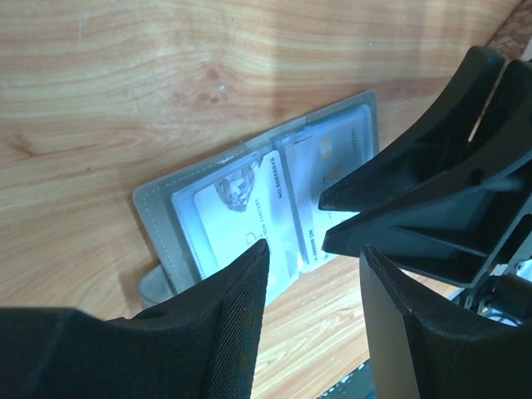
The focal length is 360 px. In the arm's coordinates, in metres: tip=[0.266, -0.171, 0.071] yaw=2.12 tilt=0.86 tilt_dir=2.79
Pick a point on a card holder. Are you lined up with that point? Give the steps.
Card holder: at (240, 199)
Where the gripper would land if lowered straight down: (240, 205)
Gap right in the image ≈ 0.001 m
Gap up in the image ≈ 0.003 m
Image right, in the arm's axes = (cos(yaw), sin(yaw)) = (cos(2.12), sin(2.12)) = (-0.522, 0.853)
Image up, in the arm's axes = (-sin(yaw), cos(yaw)) = (-0.853, -0.522)
Move = gap right × image right + gap up × image up = 0.001 × (-0.522, 0.853) + 0.003 × (-0.853, -0.522) = (-0.003, -0.001) m
New position = tip + move = (0.266, -0.171) + (-0.003, -0.001) = (0.263, -0.172) m
Distance to move = √((-0.003)² + (-0.001)²) = 0.003 m
Lined up (within 0.02 m)? 0.003 < 0.02, so yes
